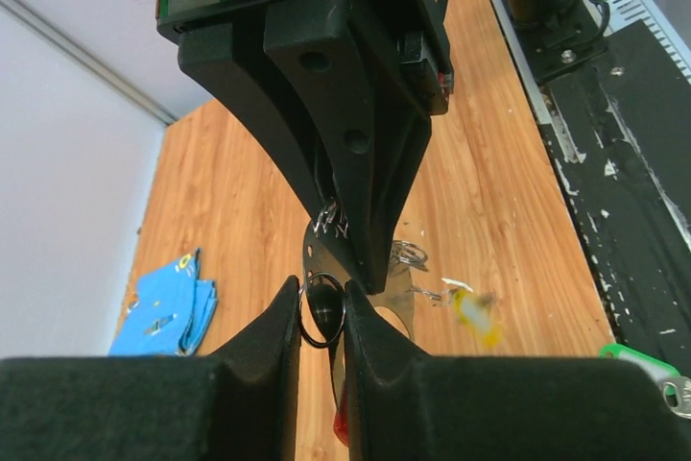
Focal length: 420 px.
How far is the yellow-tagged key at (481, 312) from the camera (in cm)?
38.4
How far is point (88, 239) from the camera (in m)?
0.756
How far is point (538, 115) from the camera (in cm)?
43.0
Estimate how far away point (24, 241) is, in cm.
66.5
